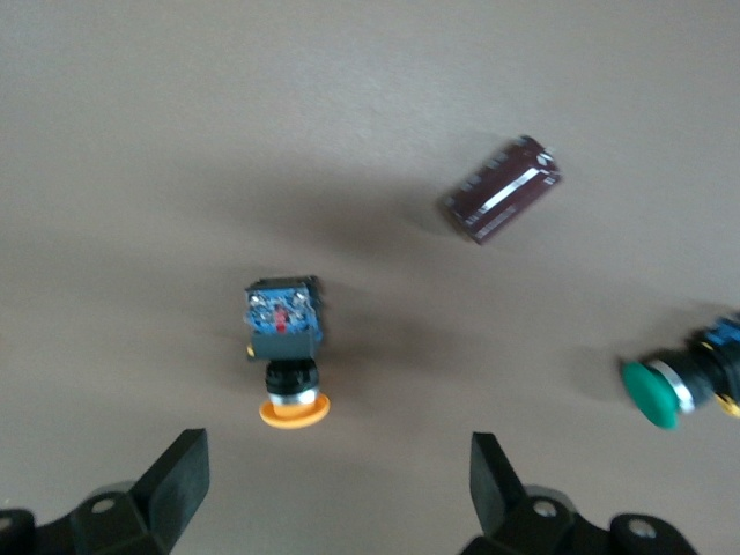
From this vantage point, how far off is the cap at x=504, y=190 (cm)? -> 21.4 cm
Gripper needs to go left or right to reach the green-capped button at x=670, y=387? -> right
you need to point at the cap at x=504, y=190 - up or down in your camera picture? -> up
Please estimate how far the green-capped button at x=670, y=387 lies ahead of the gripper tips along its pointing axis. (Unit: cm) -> 6.8 cm
